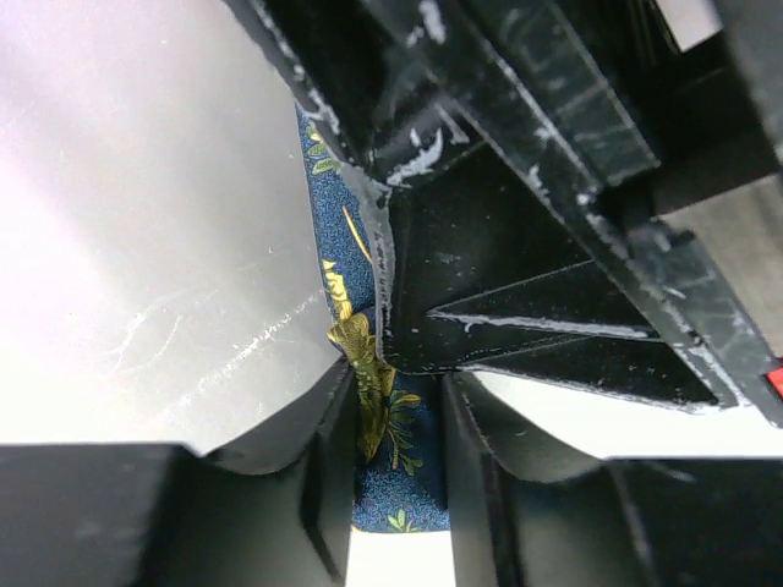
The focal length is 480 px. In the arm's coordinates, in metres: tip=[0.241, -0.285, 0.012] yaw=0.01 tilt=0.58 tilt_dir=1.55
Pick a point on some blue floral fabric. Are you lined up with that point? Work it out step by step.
Blue floral fabric: at (400, 495)
Going straight down, the gripper lands at: (400, 355)
Offset right in the image ~ 0.000 m
Offset up in the image ~ -0.029 m
Image right, in the arm's axes = (cos(yaw), sin(yaw)) = (cos(0.01), sin(0.01)) = (1.000, 0.010)
Image up, in the arm's axes = (-sin(yaw), cos(yaw)) = (-0.010, 1.000)
Move = offset right * image right + offset up * image up = 0.000 * (1.000, 0.010) + (-0.029) * (-0.010, 1.000) = (0.000, -0.029) m
Target = tip + move = (0.241, -0.285) + (0.000, -0.029) = (0.241, -0.314) m
Distance to move = sqrt(0.000**2 + (-0.029)**2) = 0.029 m
Lined up (within 0.02 m)? 0.029 >= 0.02, so no
